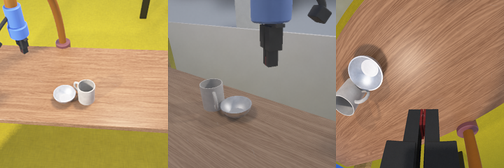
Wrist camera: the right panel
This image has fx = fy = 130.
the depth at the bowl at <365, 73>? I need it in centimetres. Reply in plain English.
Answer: The depth of the bowl at <365, 73> is 35.2 centimetres.
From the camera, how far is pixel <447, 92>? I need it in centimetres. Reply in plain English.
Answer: Seen from the camera, pixel <447, 92> lies at a depth of 37.8 centimetres.
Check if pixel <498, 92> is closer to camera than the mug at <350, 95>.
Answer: No.
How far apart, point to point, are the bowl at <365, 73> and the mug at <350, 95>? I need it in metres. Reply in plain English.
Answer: Straight-line distance, the bowl at <365, 73> to the mug at <350, 95>: 0.081 metres.
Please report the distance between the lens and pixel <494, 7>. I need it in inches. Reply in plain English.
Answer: In this image, the depth of pixel <494, 7> is roughly 9.2 inches.
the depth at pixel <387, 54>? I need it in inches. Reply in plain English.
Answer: The camera sees pixel <387, 54> at a depth of 12.7 inches.
